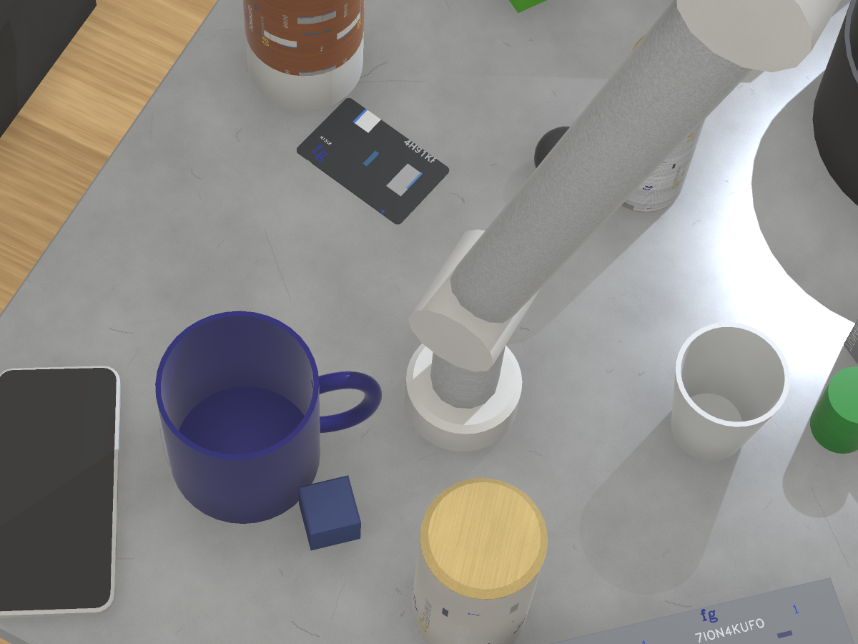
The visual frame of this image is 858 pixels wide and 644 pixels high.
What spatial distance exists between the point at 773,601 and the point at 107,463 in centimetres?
39.0

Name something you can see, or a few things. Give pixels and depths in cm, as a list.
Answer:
- card (372,160): 119.0 cm
- can (477,563): 94.6 cm

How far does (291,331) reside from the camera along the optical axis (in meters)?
1.024

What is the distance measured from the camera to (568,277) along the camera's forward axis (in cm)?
115.9

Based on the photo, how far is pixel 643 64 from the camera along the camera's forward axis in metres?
0.724

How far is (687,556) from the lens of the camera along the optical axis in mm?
1082

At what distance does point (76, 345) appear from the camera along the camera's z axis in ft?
3.685

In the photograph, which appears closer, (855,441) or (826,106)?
(855,441)

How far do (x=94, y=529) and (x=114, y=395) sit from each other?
85 mm

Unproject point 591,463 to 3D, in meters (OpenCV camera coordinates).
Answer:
(0.097, 0.084, 1.105)

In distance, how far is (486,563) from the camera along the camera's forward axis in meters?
0.946

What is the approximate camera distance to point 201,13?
6.463ft

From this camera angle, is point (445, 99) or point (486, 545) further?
point (445, 99)

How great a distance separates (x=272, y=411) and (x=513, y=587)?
0.227m

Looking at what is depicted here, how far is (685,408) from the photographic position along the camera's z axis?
1.054 m

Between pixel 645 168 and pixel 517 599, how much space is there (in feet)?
0.908

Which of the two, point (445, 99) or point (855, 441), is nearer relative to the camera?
point (855, 441)

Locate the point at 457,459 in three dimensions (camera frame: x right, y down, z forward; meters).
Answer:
(0.017, 0.081, 1.102)
